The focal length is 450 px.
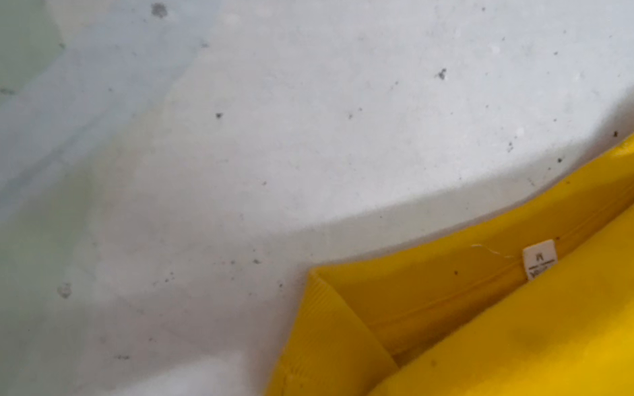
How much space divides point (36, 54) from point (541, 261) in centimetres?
14.2

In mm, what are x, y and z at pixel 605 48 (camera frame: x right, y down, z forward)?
(101, -49, 145)

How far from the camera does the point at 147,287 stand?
109 mm

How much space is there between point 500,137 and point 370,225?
5.0cm

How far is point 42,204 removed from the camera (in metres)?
0.10

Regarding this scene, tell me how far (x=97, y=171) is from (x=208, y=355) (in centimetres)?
4.7

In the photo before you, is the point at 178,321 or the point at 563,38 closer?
the point at 178,321

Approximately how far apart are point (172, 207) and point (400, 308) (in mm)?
65

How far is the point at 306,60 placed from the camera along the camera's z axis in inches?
4.49

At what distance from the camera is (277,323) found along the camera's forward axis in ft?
0.39

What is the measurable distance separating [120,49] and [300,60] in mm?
38

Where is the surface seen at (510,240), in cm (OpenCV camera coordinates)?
(6.3, 1.3, 13.8)

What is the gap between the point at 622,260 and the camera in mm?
131

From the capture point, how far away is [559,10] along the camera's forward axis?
0.14 meters

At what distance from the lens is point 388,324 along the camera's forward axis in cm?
12.8

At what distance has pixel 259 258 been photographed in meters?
0.12

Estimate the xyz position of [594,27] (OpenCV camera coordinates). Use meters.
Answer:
(0.095, -0.055, 0.142)

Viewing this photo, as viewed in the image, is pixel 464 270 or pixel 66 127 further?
pixel 464 270

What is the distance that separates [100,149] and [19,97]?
0.02m

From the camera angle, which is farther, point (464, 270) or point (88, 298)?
point (464, 270)

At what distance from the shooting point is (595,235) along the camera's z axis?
5.55 inches
